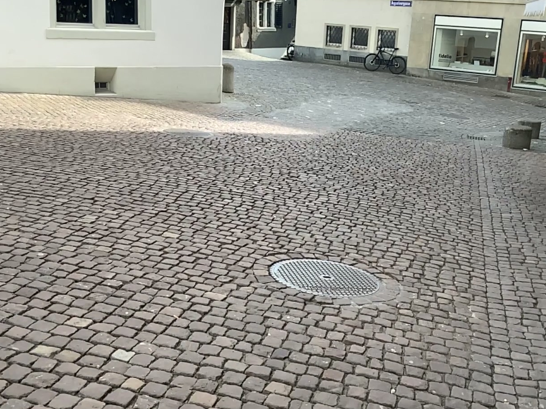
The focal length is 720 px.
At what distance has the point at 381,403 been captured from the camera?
9.91 ft

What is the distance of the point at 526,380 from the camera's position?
3425 mm

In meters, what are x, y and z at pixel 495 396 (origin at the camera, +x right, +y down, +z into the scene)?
(1.00, 0.86, 3.23)

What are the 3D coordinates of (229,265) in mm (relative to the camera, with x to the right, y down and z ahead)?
(-270, 382, 4491)

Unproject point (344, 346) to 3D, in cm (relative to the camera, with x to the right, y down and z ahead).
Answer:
(35, 70, 353)

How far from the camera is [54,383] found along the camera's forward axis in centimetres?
287

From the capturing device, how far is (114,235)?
482cm

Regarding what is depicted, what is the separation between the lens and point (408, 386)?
10.5 ft

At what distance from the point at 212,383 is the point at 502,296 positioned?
2358 millimetres

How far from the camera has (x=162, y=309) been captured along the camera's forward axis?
371 centimetres

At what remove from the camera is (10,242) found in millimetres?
4441

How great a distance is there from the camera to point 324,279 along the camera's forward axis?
4.44 metres

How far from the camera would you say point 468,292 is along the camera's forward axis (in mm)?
4596
